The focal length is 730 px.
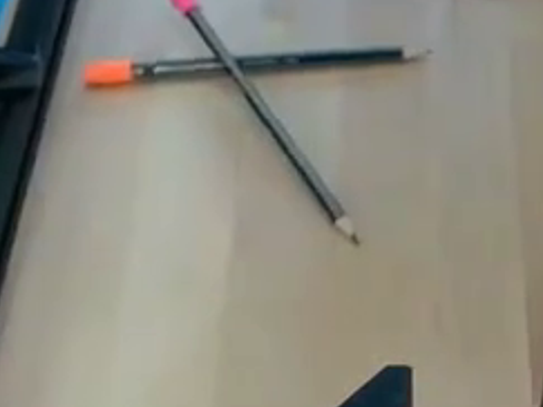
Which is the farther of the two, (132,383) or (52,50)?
(52,50)

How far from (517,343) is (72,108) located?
252 mm

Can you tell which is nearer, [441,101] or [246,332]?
[246,332]

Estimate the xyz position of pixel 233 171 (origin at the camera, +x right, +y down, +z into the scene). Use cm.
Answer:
(-1.7, -1.5, 37.5)

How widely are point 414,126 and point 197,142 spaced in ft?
0.37

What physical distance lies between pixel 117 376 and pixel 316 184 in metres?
0.13

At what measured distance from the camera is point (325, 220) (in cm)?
35.8

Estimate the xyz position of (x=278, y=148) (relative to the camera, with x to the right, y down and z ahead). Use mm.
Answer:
(5, -27, 381)

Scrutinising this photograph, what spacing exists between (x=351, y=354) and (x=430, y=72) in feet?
0.56

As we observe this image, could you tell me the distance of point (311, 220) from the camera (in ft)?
1.18

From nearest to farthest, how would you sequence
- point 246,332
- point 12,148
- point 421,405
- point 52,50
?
point 421,405 < point 246,332 < point 12,148 < point 52,50

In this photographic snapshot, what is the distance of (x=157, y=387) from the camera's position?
31.9 cm

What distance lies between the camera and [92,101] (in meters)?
0.40

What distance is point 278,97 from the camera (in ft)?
1.31

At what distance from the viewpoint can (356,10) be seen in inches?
16.90

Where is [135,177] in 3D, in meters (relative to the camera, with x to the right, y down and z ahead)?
(-0.064, -0.011, 0.375)

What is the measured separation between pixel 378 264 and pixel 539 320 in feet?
0.27

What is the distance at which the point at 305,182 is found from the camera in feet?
1.21

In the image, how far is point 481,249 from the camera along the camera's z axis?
1.132ft

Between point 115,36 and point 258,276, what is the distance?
16.4 cm

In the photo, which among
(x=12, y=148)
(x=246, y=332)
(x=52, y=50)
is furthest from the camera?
(x=52, y=50)

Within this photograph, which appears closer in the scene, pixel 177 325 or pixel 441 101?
pixel 177 325

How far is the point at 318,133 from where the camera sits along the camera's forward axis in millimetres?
385
